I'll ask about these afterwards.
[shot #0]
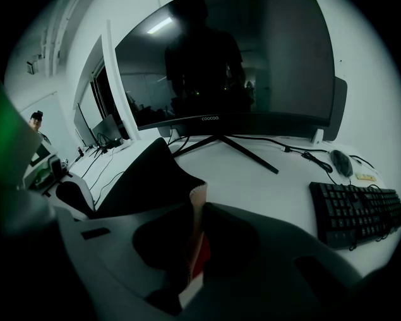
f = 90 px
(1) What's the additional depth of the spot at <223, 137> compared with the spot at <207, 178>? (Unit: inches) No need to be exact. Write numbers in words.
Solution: three inches
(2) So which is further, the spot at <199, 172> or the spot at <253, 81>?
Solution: the spot at <199, 172>
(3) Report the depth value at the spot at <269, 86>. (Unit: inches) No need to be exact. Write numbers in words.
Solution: six inches
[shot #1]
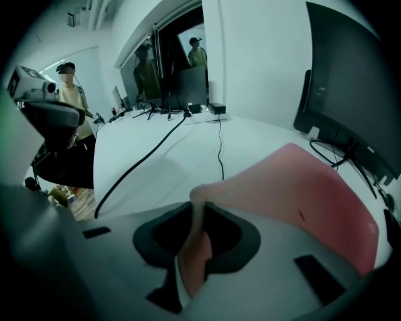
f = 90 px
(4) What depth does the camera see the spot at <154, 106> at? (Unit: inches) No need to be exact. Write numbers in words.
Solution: twenty-seven inches
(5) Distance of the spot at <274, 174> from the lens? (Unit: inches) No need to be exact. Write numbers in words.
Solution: six inches
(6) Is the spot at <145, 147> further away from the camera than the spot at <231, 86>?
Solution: no
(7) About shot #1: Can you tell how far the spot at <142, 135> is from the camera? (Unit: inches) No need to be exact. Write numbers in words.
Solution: fifteen inches
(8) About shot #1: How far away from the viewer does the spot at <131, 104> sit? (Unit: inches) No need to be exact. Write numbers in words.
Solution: twenty-eight inches
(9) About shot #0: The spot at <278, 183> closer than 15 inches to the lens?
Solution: yes
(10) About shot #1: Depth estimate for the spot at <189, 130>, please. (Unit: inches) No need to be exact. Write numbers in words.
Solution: fourteen inches
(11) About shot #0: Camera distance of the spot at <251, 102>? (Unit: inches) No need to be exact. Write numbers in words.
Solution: seven inches
